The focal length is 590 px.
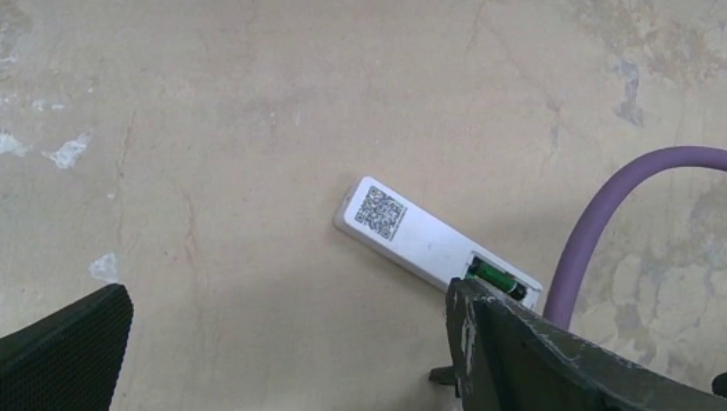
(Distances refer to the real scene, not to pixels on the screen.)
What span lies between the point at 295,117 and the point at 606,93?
0.870 feet

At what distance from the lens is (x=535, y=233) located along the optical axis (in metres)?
0.441

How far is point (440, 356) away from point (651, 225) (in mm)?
216

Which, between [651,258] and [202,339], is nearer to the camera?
[202,339]

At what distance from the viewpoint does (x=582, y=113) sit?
1.564 feet

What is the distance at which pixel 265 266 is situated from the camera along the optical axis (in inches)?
14.22

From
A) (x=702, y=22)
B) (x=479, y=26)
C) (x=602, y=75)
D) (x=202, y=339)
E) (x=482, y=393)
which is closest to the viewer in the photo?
(x=482, y=393)

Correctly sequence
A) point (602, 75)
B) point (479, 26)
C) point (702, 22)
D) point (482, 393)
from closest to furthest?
1. point (482, 393)
2. point (479, 26)
3. point (602, 75)
4. point (702, 22)

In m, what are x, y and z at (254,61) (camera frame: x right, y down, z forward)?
(-0.071, -0.094, 0.380)

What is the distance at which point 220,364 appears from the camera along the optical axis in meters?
0.342

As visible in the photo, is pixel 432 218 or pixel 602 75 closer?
pixel 432 218

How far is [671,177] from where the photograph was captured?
50.1cm

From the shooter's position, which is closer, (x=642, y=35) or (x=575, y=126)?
(x=575, y=126)

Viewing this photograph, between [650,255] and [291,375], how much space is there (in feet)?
0.988

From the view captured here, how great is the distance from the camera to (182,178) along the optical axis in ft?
1.151

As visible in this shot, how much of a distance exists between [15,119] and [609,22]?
455 mm

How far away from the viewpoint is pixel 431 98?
0.426m

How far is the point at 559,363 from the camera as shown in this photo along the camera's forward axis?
0.093 metres

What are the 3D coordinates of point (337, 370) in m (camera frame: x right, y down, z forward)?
(-0.017, 0.102, 0.369)

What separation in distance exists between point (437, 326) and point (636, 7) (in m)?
0.336

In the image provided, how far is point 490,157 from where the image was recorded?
0.436 metres

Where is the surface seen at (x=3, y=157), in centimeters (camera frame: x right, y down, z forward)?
(-20.0, -2.6, 31.5)

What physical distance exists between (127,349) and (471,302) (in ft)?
0.831
